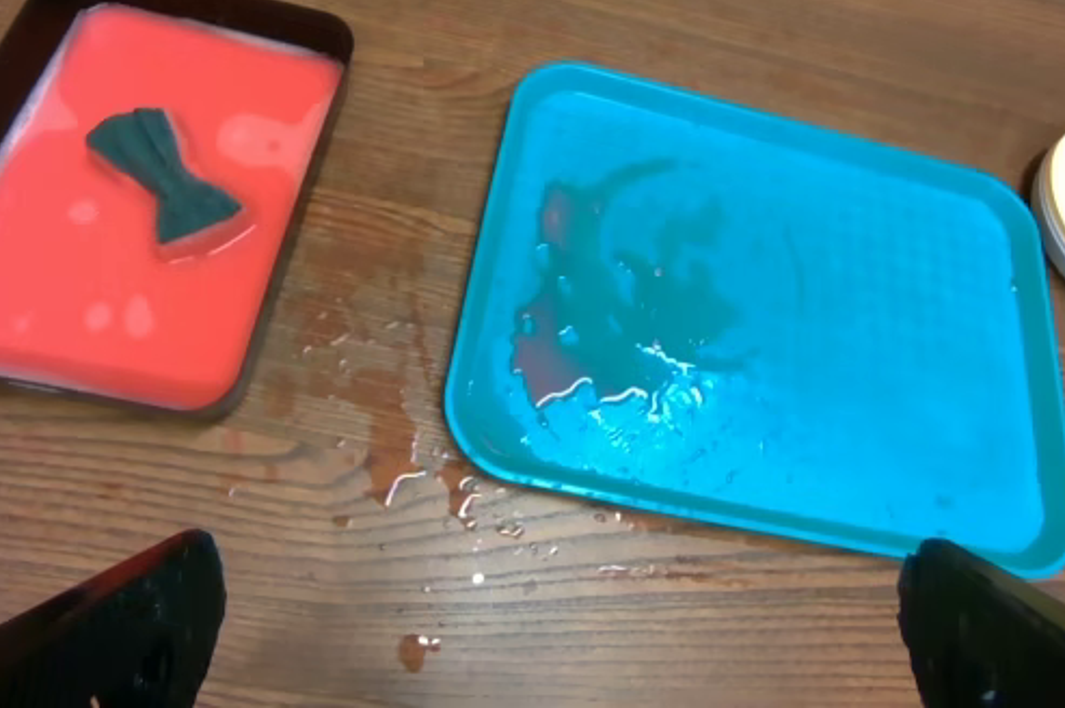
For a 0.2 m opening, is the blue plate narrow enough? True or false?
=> false
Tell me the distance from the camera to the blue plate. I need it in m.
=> 0.460
